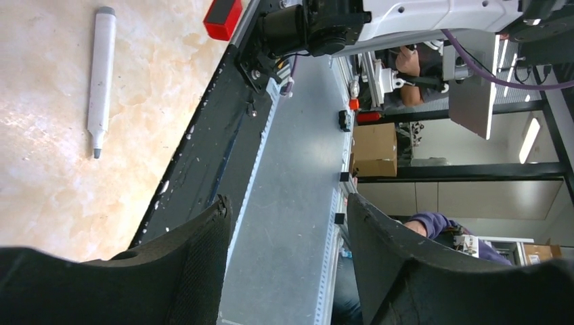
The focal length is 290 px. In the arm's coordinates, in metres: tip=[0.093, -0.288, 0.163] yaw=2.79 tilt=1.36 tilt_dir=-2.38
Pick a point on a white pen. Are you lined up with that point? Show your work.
White pen: pixel (104, 34)
Spot straight below the gripper: (103, 205)
Offset right in the picture ≈ -0.024 m
Offset up in the picture ≈ 0.123 m
Picture right, in the arm's axes = (cos(yaw), sin(yaw)) = (cos(2.79), sin(2.79)) = (-0.939, 0.344)
Picture up, in the arm's axes = (-sin(yaw), cos(yaw)) = (-0.344, -0.939)
Move = offset right × picture right + offset up × picture up = -0.024 × (-0.939, 0.344) + 0.123 × (-0.344, -0.939) = (-0.020, -0.124) m
Goal = tip + move = (0.093, -0.288) + (-0.020, -0.124) = (0.073, -0.412) m
Length of the move = √((-0.020)² + (-0.124)²) = 0.126 m
Lined up (within 0.02 m)? 0.126 ≥ 0.02, so no
